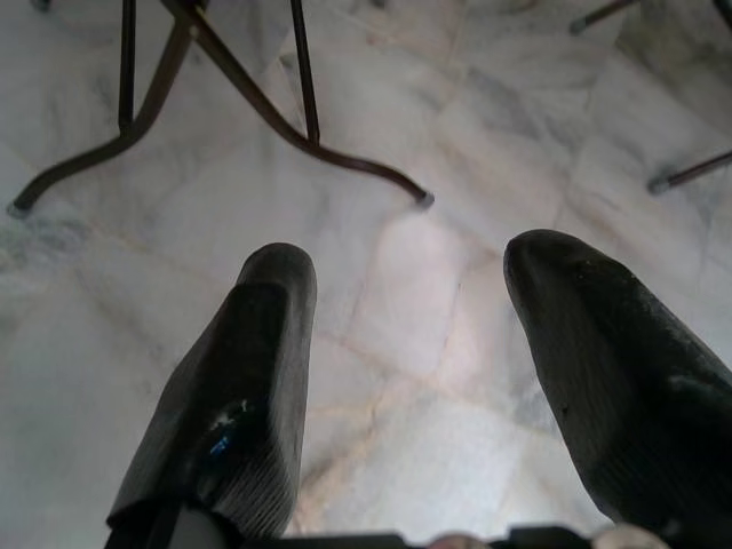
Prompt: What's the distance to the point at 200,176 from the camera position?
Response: 76.3cm

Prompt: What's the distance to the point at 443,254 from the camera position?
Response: 76.1cm

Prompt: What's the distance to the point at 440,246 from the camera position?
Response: 76.5cm

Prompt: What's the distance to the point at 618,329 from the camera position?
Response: 6.3cm

